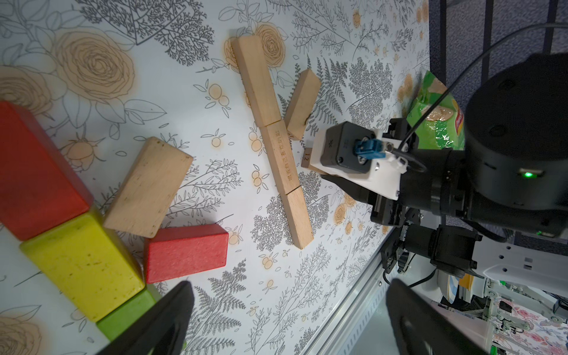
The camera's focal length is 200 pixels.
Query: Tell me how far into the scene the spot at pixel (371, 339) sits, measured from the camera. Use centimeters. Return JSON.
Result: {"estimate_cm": 43.9}
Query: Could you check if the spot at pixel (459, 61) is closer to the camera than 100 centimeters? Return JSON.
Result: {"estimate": true}
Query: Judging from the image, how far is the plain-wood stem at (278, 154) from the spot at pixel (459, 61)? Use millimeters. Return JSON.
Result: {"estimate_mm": 608}
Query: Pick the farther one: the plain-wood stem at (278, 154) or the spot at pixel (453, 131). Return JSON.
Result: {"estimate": "spot at pixel (453, 131)"}
